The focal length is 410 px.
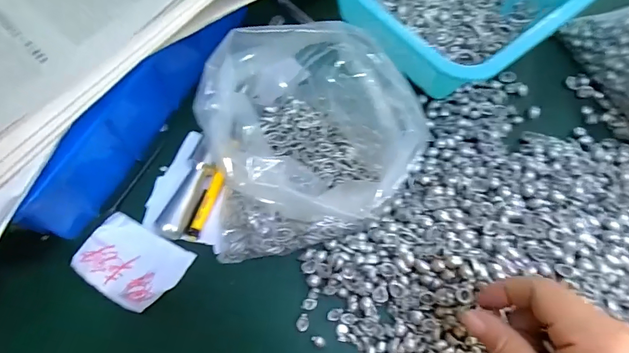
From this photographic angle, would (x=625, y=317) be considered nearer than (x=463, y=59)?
Yes

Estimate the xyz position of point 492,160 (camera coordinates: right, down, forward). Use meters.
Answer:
(0.152, -0.013, 0.349)

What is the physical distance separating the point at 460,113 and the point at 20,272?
371 mm

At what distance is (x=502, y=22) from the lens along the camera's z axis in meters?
0.414

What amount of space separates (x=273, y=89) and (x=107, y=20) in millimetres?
146

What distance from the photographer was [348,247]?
0.309 meters

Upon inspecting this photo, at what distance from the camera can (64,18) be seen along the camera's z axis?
256mm

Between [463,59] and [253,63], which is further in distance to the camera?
[463,59]

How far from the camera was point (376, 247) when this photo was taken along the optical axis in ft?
1.015

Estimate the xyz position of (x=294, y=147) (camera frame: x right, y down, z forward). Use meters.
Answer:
(-0.016, -0.023, 0.318)

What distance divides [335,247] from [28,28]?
0.250 meters

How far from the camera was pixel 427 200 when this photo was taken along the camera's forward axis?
0.324 m

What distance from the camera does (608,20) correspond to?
388 millimetres

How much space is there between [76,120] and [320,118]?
0.172 m

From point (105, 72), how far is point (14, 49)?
0.062 m

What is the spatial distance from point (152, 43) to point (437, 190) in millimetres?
233

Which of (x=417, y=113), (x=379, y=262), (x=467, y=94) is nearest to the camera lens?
(x=417, y=113)

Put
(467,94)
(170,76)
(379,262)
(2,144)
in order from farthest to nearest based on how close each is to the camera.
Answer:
(467,94)
(170,76)
(379,262)
(2,144)

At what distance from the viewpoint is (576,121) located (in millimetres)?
383

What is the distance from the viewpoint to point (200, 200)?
0.320m

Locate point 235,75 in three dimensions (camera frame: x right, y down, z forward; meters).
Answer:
(-0.057, -0.073, 0.295)

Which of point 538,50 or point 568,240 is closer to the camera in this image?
point 568,240

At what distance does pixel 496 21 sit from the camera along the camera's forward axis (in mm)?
416
